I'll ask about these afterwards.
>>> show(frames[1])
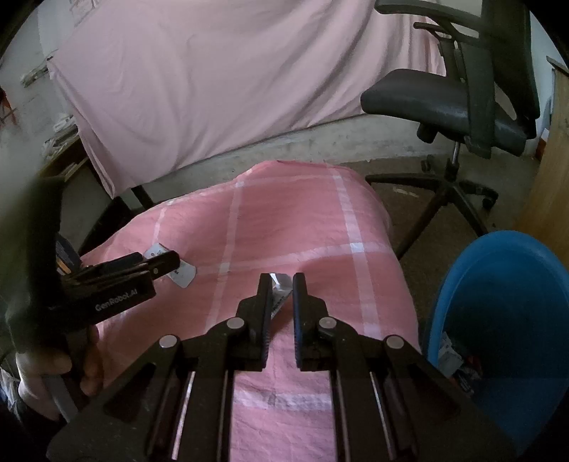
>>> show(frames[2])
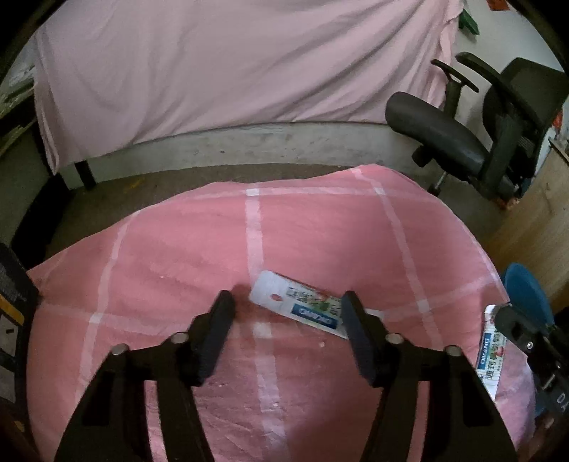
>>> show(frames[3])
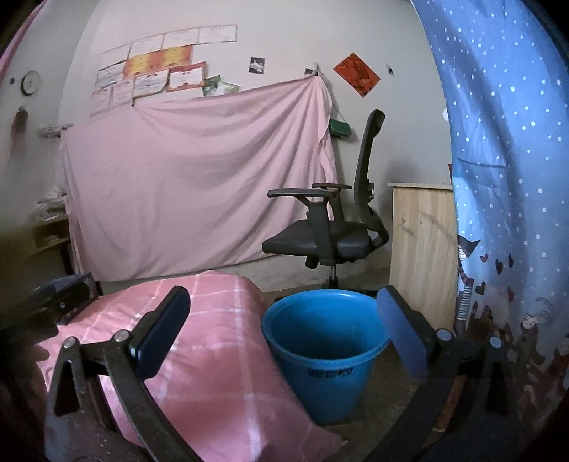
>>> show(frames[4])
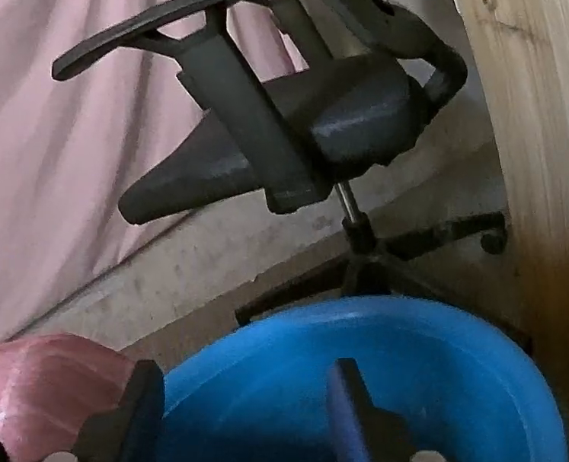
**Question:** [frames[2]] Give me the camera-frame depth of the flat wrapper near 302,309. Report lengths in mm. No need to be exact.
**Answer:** 103

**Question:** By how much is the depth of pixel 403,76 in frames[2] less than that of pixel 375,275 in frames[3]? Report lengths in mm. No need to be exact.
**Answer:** 866

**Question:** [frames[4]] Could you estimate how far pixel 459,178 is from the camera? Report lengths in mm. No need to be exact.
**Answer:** 1297

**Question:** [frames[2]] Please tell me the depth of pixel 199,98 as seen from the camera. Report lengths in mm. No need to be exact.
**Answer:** 659

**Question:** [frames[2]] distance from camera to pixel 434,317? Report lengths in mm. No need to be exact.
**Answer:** 107

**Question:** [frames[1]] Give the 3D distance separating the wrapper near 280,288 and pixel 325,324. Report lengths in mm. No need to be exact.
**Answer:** 44

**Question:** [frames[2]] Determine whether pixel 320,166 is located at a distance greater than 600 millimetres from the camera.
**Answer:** Yes

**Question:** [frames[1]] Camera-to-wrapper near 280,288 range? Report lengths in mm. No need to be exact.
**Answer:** 115

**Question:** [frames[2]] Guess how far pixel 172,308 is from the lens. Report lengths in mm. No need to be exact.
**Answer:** 97

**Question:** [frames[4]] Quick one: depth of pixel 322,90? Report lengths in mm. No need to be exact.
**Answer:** 677

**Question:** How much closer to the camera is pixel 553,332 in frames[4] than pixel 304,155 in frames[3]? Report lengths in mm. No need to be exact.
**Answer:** 643

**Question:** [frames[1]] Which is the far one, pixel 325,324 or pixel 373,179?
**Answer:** pixel 373,179

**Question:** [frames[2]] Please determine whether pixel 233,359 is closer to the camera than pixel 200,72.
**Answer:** Yes

